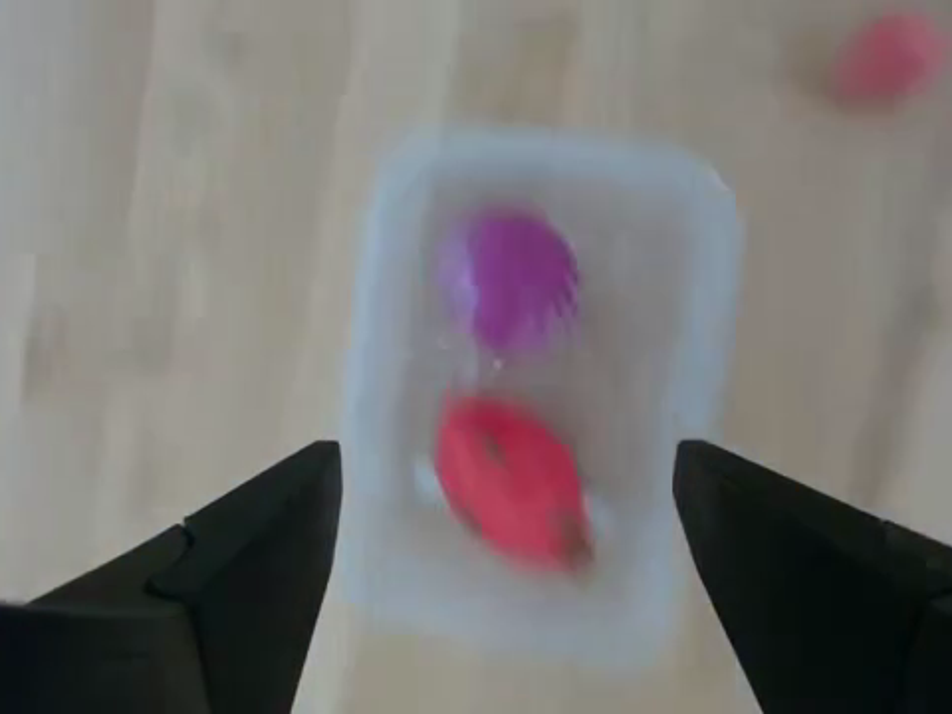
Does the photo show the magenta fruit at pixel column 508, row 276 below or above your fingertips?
Above.
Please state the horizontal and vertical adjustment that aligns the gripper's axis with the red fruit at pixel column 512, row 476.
Right 0.9 centimeters, down 5.7 centimeters.
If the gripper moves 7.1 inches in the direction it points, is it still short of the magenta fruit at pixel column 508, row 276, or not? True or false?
False.
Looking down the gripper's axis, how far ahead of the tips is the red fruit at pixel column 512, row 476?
9.9 centimeters.
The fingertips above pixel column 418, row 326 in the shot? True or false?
False.
